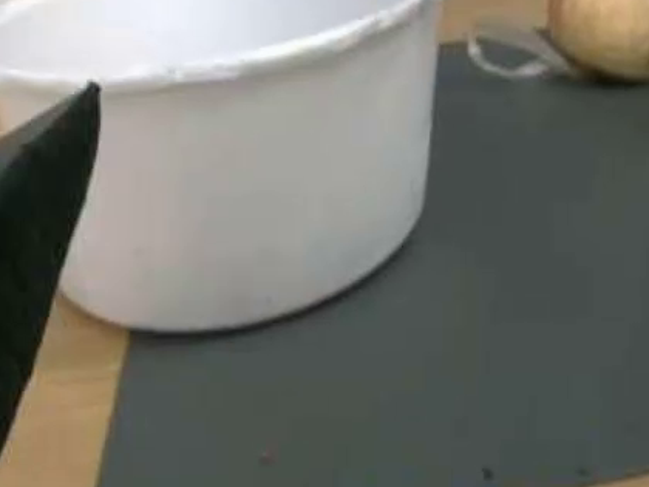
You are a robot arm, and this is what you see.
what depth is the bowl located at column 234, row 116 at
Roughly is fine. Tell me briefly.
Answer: Approximately 262 mm.
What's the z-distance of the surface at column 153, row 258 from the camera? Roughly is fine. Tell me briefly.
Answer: About 290 mm from the camera.
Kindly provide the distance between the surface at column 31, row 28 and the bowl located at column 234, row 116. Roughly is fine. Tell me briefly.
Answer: Around 176 mm.
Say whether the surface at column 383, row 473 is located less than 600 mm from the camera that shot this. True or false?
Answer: true
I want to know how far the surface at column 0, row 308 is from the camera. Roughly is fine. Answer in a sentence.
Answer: Its depth is about 94 mm.
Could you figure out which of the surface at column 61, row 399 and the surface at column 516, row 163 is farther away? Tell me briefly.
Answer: Looks like the surface at column 516, row 163.
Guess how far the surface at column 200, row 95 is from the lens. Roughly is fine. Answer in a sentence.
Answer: That's 256 mm.
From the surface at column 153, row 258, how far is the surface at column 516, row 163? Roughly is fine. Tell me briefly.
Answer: roughly 204 mm
